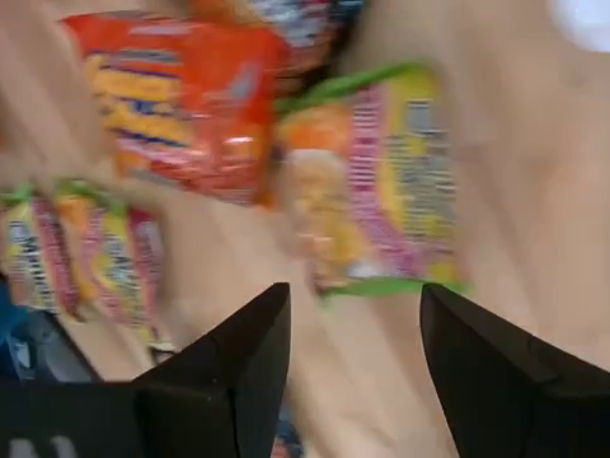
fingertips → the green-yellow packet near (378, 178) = 14.8 cm
